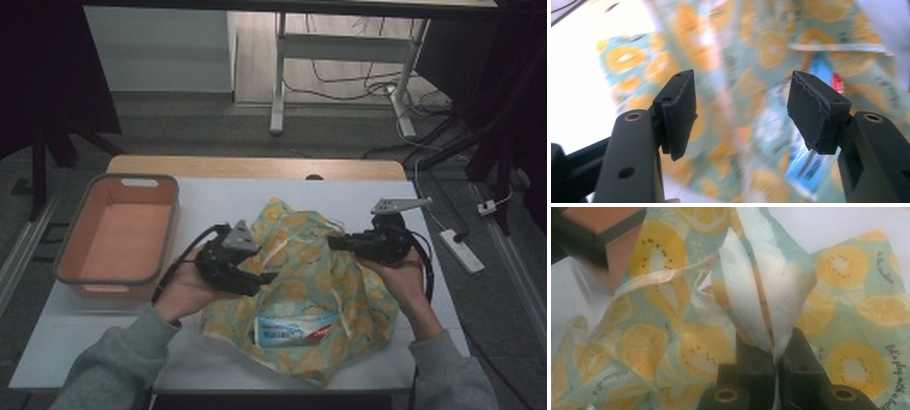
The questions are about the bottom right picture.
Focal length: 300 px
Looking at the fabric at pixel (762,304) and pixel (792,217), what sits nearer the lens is the fabric at pixel (762,304).
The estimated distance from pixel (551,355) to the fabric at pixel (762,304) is 35.8 cm.
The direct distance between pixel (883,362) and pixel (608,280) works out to 33.7 cm.
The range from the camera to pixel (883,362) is 20.1 cm.
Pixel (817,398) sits 7.0 cm from the camera.
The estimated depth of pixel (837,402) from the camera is 6.7 cm.
